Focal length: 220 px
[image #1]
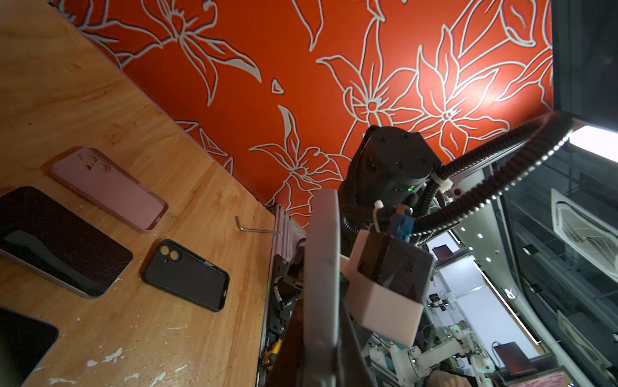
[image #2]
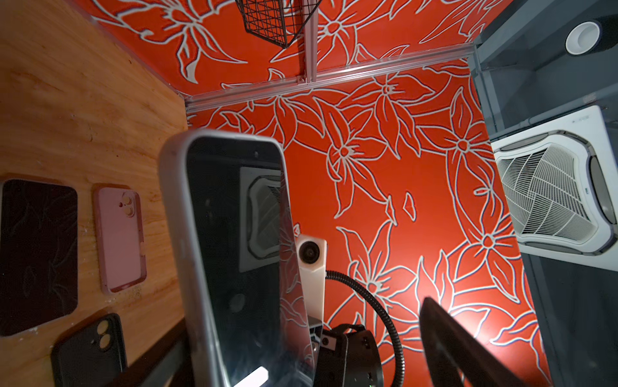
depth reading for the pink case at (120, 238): 0.34m.
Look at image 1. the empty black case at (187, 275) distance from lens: 0.39m.
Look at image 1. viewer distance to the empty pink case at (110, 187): 0.35m.
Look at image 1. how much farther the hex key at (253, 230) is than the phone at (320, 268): 0.54m.
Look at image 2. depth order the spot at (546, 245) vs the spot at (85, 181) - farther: The spot at (546, 245).
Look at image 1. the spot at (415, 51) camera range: 0.58m.
